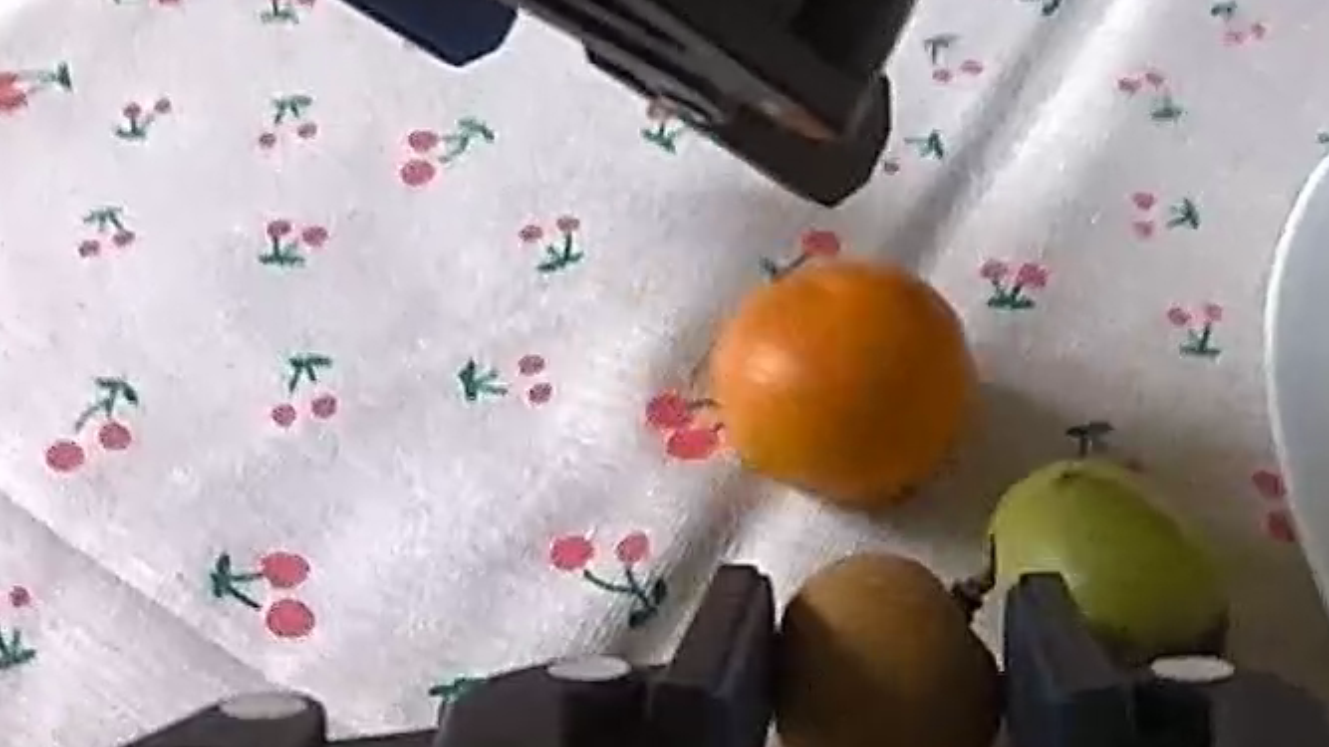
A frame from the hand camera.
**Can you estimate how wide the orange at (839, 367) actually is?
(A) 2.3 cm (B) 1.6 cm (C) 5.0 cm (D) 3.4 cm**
D

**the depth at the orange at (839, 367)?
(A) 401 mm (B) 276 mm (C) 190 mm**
C

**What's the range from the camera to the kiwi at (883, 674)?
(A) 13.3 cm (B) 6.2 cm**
A

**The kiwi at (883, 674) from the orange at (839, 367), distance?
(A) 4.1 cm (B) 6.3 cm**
B

